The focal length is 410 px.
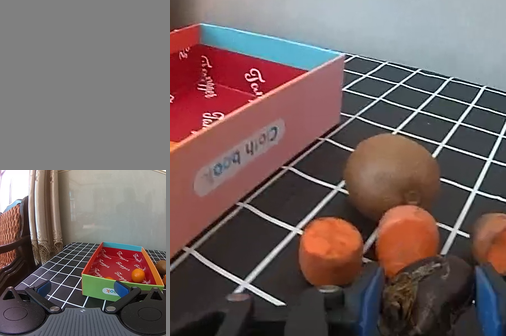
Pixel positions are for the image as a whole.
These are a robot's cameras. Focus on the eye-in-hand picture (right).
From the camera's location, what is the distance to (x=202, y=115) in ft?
1.09

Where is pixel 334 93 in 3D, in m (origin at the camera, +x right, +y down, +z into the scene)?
(-0.004, -0.056, 0.309)

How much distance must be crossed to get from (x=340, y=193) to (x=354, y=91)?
0.16 meters

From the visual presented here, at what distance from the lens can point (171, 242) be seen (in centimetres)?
20.0

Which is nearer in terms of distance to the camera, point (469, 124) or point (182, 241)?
point (182, 241)

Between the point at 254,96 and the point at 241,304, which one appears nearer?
the point at 241,304

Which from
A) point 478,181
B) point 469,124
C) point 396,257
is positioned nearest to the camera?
point 396,257

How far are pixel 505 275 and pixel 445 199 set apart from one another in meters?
0.07

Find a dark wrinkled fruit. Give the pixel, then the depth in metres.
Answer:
(425, 310), 0.114 metres

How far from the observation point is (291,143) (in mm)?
278

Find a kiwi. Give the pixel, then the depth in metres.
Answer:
(392, 175), 0.209 metres

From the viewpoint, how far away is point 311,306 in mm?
87

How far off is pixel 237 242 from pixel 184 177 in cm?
4.7

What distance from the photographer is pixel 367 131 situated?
1.073 ft

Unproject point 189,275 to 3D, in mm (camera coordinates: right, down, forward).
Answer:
(-76, 53, 195)

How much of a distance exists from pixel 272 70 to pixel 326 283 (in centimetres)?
21.4

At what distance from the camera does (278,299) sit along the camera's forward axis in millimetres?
187

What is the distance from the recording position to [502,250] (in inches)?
7.43

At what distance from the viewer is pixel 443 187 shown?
26.6cm
